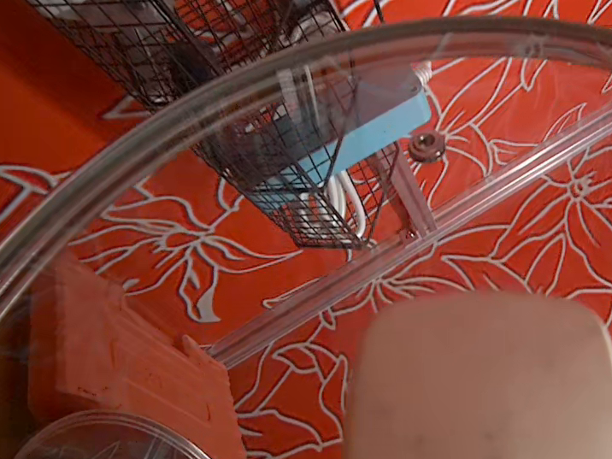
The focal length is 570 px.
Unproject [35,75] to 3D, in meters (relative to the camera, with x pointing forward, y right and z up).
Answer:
(0.536, -0.190, 0.104)

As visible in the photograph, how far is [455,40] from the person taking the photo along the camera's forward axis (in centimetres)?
14.6

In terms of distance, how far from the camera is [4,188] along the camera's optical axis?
1.988 ft

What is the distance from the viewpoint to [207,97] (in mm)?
164

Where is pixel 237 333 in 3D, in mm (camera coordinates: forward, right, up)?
(964, -97, -156)

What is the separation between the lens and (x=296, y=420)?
90.4cm

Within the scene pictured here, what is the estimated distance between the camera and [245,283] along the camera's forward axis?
871 millimetres

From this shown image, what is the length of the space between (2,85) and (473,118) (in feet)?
1.626

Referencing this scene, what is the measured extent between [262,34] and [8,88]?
0.189 m

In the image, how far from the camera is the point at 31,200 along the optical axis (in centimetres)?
62.5

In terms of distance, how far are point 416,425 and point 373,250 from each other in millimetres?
827

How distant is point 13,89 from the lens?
53.9cm

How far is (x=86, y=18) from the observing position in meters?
0.336

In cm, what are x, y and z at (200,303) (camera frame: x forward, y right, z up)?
(86.5, -13.2, -9.9)

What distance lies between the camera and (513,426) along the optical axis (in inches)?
2.81
